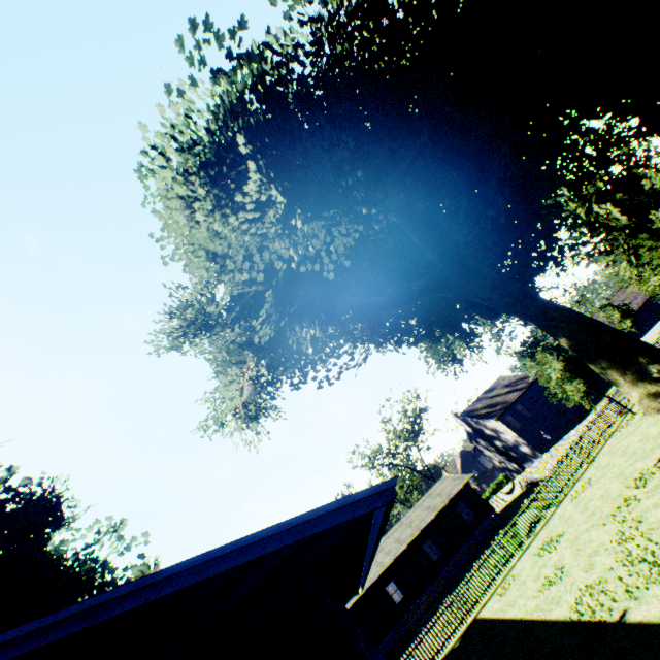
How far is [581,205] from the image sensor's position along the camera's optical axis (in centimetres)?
1006

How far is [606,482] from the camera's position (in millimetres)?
15570

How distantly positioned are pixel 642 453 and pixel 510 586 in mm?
8568

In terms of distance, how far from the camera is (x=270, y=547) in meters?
3.43

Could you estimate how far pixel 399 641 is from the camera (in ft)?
95.0

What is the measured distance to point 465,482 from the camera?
34.0 meters

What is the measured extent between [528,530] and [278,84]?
29541 mm

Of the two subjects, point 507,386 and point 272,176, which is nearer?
point 272,176

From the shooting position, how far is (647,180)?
341 inches

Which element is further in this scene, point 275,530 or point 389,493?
point 389,493

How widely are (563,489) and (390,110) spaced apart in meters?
24.3

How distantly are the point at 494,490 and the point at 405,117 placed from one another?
60082 mm

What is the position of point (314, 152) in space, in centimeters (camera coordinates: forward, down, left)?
(1320, -712, 64)

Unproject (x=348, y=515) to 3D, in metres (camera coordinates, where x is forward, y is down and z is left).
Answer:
(3.58, 2.01, -0.20)

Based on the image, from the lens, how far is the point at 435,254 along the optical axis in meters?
19.3

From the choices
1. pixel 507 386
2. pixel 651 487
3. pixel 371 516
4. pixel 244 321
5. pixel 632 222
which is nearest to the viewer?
pixel 371 516

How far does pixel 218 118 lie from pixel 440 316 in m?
23.7

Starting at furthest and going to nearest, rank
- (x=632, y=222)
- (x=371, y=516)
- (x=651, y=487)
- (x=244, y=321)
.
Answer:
(x=244, y=321)
(x=651, y=487)
(x=632, y=222)
(x=371, y=516)

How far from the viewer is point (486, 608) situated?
16.1 m

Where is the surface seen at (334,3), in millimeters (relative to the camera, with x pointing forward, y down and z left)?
(12773, -12634, -180)

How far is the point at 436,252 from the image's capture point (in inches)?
757

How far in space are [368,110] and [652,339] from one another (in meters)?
49.0

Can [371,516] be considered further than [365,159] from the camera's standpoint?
No
